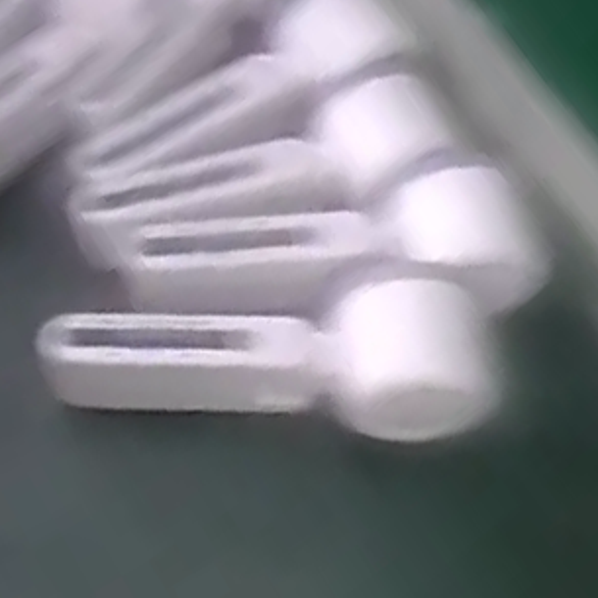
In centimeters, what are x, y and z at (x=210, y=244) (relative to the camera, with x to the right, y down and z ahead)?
(-3.6, -2.2, 49.0)

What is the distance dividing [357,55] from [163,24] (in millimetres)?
87

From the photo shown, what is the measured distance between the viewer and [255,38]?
529 mm

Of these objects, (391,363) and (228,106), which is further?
(228,106)

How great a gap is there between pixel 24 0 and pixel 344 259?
18.3cm

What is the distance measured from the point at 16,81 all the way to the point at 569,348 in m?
0.258

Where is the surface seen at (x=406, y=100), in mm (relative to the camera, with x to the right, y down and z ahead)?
(46, -85, 517)

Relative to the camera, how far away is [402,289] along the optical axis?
463mm

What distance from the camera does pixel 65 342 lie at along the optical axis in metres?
0.461

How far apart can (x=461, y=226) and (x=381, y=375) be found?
0.259 ft

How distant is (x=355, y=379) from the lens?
467 millimetres

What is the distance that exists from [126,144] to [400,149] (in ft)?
0.383

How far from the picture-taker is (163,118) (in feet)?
1.688

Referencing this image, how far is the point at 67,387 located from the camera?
0.469 metres

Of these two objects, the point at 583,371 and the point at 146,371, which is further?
the point at 583,371

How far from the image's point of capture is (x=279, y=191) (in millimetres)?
510

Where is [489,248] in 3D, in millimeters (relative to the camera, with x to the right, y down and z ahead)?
(80, -21, 510)

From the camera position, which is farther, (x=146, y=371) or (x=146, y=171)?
(x=146, y=171)

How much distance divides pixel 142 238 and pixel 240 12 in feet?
0.398

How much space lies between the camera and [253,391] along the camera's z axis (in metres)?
0.478

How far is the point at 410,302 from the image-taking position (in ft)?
1.526
